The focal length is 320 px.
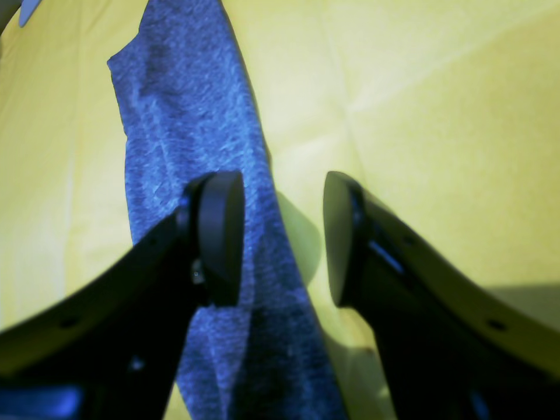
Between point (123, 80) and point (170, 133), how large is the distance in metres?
0.087

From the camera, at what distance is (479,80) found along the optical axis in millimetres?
97

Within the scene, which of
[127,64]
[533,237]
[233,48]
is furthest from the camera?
[127,64]

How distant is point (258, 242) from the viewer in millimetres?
135

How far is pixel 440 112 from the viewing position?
0.337ft

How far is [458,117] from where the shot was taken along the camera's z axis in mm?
99

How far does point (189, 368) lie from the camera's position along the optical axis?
0.143m

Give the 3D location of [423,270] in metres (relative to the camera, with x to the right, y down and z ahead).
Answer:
(0.031, 0.013, 0.066)

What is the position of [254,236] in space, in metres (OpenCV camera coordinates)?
(-0.011, 0.011, 0.137)

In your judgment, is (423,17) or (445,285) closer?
(445,285)

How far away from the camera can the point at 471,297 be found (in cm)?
5.8

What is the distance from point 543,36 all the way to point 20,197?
404 millimetres

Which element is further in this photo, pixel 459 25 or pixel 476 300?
pixel 459 25

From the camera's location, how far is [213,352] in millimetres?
136

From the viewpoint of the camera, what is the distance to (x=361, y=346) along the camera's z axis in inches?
4.27

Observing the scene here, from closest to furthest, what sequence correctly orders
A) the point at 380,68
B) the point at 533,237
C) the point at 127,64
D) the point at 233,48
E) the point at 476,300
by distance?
1. the point at 476,300
2. the point at 533,237
3. the point at 380,68
4. the point at 233,48
5. the point at 127,64

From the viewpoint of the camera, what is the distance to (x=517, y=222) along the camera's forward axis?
8.6 cm

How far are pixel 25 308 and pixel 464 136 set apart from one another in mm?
336

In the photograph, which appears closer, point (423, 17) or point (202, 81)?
point (423, 17)

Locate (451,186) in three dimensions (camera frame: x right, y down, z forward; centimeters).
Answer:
(5.4, -0.7, 9.8)

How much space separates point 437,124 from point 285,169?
0.062 metres

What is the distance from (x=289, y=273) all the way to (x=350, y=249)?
4.6 centimetres
